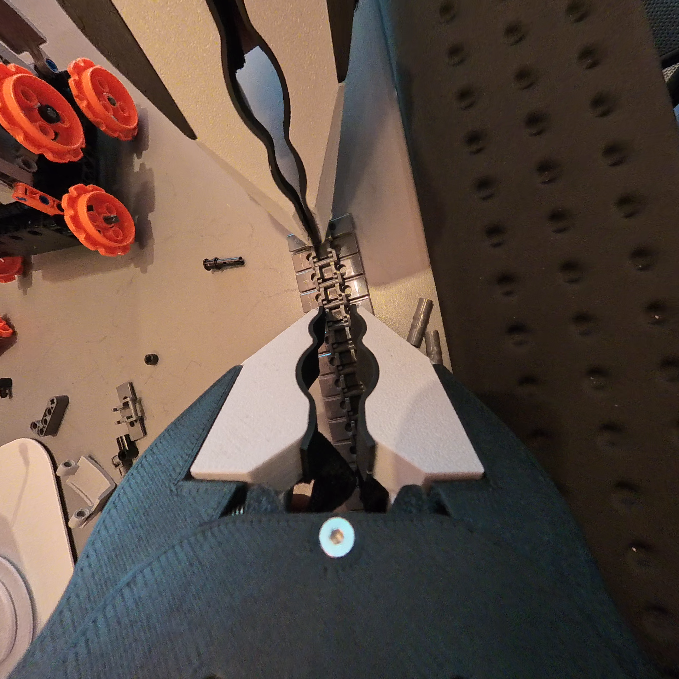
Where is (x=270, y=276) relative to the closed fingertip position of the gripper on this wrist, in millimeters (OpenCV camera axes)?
(-41, -23, 20)

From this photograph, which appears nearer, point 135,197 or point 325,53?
point 325,53

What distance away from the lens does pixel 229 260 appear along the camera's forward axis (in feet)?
0.568

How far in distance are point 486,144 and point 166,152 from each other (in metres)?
0.200

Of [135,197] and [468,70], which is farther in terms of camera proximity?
[135,197]

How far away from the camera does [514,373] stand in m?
0.119

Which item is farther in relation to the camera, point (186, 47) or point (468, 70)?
point (468, 70)

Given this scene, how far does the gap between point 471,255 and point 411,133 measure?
0.237ft

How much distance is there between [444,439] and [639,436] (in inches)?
3.72

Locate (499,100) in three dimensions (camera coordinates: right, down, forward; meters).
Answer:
(0.070, -0.104, 0.124)

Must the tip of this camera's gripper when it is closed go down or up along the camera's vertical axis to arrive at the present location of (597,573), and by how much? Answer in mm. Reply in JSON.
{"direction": "down", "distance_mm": 55}

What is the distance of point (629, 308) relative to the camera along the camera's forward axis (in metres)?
0.109

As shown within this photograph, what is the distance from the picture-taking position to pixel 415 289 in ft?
0.492

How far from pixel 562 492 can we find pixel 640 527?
2.6 centimetres

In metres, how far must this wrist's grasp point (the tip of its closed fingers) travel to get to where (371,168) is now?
0.082

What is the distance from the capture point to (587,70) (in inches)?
4.59

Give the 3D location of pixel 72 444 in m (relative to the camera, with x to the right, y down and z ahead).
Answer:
(-0.192, 0.075, 0.205)

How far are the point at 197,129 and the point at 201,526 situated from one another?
0.411 ft

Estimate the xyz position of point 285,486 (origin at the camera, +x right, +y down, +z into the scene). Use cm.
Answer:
(-1.4, 3.8, 7.3)

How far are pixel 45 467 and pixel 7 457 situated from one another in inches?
1.63

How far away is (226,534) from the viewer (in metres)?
0.049

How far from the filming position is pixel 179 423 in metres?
0.075

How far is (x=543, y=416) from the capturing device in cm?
11.5

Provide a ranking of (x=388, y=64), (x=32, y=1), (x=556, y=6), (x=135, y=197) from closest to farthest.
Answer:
1. (x=556, y=6)
2. (x=388, y=64)
3. (x=135, y=197)
4. (x=32, y=1)

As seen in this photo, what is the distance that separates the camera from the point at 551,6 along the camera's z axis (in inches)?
4.75

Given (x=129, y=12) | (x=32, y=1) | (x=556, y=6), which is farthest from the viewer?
(x=32, y=1)

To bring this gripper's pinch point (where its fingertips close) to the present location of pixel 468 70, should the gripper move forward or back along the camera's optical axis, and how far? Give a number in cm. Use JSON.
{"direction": "back", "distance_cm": 2.3}
